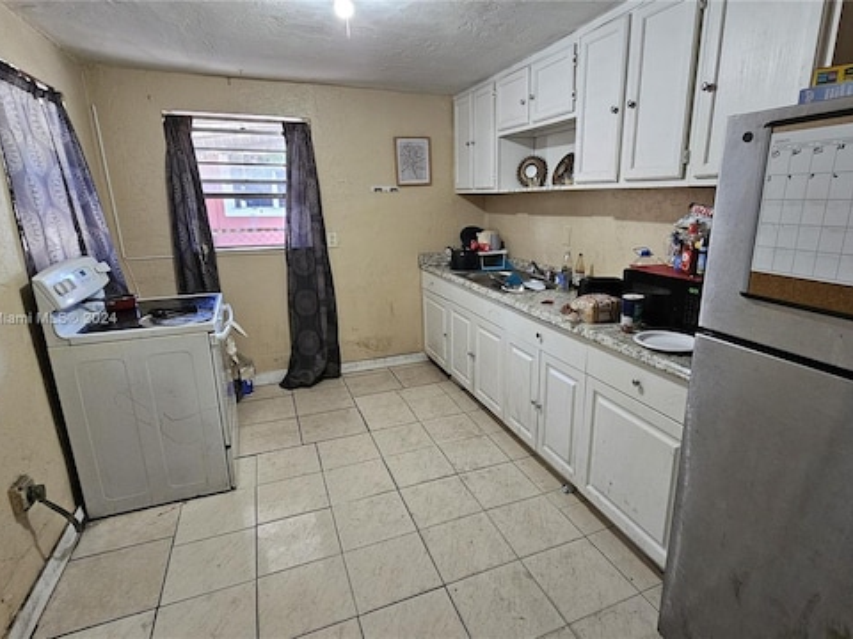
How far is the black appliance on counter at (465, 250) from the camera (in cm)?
349.0
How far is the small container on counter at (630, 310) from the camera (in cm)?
188.7
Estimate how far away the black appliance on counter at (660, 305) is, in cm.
187.3
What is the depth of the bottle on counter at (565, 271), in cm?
280.5
